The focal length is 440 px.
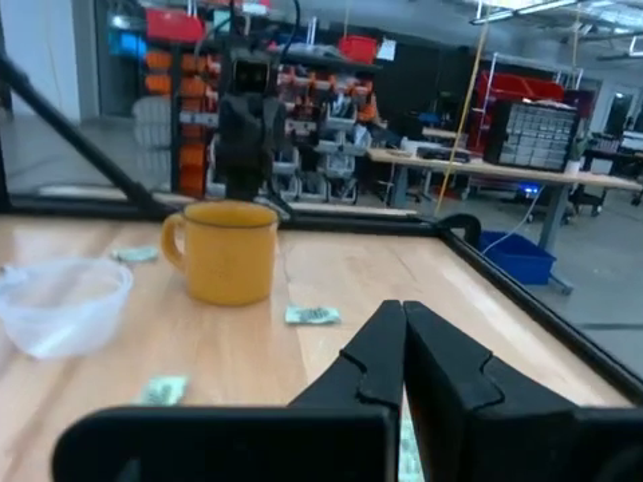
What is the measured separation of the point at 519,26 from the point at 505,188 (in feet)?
6.12

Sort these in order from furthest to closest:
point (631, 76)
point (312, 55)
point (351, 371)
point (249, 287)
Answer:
point (631, 76), point (312, 55), point (249, 287), point (351, 371)

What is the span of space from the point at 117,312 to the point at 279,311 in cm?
16.5

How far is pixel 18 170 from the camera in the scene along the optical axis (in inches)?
138.49

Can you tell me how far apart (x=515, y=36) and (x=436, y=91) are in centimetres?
137.0

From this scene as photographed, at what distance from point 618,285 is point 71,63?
558.5 cm

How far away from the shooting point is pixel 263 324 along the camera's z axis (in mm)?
459

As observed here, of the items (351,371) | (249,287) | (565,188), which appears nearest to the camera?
(351,371)

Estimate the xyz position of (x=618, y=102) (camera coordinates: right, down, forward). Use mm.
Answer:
(3441, -1611, 4762)

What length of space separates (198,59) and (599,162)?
318.6cm

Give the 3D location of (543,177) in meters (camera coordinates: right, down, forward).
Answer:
(1.333, -0.382, 2.510)

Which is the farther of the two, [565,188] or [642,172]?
[642,172]

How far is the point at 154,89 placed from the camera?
278.6cm

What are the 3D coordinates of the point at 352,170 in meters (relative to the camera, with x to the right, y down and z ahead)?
(0.175, -0.378, 2.350)

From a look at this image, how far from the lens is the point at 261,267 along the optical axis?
50.1cm

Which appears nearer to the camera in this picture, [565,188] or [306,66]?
[306,66]

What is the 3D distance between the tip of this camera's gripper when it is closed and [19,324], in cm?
35.7

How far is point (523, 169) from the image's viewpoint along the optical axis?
2557 mm

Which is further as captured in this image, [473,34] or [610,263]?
[473,34]

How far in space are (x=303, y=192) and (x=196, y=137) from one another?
28.97 inches

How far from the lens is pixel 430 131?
366.6 centimetres

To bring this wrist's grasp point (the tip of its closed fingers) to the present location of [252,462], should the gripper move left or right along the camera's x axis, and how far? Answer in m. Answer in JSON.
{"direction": "left", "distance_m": 0.026}

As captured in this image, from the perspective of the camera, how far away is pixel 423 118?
414.3cm

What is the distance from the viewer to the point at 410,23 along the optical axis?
15.105 feet

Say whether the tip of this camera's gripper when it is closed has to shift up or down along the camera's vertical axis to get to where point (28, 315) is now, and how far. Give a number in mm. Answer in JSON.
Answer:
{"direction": "down", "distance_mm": 36}

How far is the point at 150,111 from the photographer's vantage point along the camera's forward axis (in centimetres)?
276.4

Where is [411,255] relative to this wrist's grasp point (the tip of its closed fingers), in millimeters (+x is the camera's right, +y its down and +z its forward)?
(130, 3, 598)
